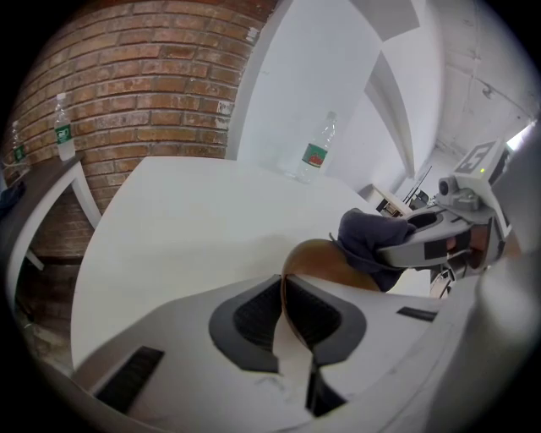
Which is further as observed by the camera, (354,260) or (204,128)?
(204,128)

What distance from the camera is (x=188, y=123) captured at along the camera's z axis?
0.343 metres

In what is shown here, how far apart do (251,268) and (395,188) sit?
2996 millimetres

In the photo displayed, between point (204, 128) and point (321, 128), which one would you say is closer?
point (321, 128)

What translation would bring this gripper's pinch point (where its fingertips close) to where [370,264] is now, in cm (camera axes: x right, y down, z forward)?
(10.0, 0.4, 1.4)

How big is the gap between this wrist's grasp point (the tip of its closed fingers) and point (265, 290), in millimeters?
31

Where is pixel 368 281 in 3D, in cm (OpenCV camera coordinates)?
(11.4, 8.3, 12.8)

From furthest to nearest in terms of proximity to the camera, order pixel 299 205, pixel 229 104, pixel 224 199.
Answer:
1. pixel 229 104
2. pixel 299 205
3. pixel 224 199

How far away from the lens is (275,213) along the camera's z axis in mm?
234

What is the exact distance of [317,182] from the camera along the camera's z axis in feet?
1.474

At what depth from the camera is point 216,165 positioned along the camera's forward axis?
0.973ft

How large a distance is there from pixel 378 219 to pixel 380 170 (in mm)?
1740

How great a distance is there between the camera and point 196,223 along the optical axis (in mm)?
155

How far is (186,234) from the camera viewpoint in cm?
13.8

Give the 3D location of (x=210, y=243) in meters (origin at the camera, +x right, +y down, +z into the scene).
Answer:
(-0.083, 0.035, 0.144)

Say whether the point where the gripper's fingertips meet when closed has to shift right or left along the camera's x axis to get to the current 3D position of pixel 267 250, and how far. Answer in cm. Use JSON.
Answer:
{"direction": "left", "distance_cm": 2.1}

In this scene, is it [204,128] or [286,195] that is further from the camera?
[204,128]

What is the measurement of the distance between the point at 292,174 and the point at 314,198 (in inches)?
5.24

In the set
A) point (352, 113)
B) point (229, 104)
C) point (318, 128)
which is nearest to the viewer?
point (318, 128)

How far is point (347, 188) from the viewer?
1.793ft

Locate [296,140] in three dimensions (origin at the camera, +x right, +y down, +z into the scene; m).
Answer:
(0.064, -0.253, 0.397)

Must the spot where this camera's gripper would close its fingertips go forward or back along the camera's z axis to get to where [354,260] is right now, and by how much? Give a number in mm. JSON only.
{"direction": "forward", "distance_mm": 23}

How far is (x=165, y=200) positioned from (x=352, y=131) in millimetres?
1063

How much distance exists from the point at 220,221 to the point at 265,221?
0.073m

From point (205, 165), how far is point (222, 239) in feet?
0.736

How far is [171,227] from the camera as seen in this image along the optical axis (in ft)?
0.443

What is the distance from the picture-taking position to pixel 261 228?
194 mm
